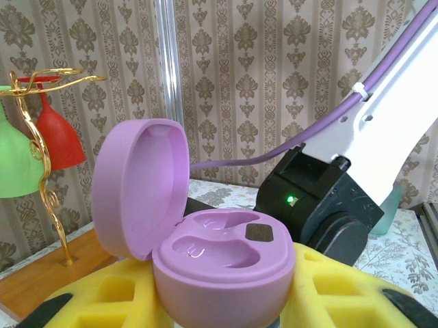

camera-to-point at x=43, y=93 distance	49 cm.
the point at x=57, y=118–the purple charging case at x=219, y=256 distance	54 cm.
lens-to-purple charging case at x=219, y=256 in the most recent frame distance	8 cm.
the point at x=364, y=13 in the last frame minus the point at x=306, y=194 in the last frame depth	43 cm.
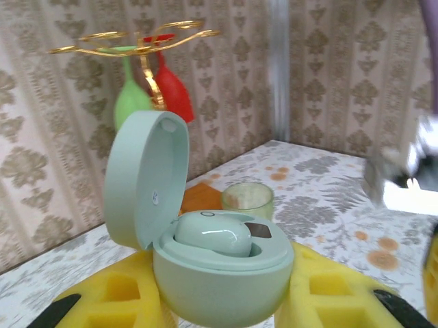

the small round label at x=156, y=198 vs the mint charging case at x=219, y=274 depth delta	3 cm.
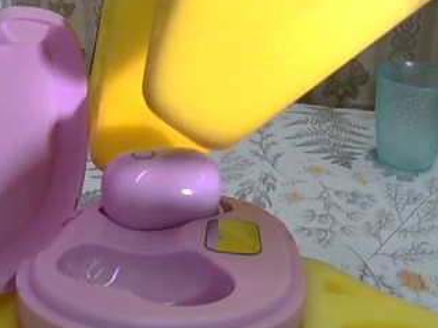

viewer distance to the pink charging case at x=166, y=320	6 cm.
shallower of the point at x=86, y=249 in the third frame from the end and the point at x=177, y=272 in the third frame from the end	The point at x=177, y=272 in the third frame from the end.
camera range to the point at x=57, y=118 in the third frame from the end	50 cm.
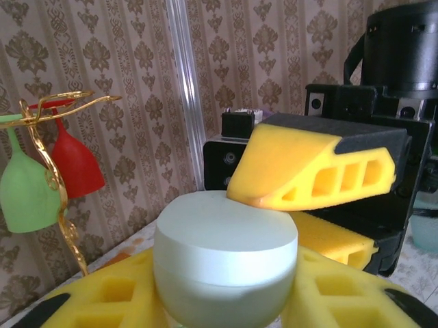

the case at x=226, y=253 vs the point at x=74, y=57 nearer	The case at x=226, y=253.
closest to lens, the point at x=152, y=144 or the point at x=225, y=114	The point at x=225, y=114.
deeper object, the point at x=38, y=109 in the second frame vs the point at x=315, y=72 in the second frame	The point at x=315, y=72 in the second frame.
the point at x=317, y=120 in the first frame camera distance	72 cm.
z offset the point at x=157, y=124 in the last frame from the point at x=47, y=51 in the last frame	25 cm.
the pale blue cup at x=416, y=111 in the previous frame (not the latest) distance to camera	53 cm.
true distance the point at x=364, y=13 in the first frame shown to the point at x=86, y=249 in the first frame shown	79 cm.
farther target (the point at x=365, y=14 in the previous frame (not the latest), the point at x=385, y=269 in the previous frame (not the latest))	The point at x=385, y=269 in the previous frame (not the latest).
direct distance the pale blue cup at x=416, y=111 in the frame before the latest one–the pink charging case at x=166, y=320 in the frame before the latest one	51 cm.
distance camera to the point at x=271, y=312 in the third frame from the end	6 cm.
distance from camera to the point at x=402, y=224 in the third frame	50 cm.
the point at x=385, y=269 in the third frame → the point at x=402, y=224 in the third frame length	6 cm.
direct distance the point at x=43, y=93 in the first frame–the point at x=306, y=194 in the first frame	52 cm.
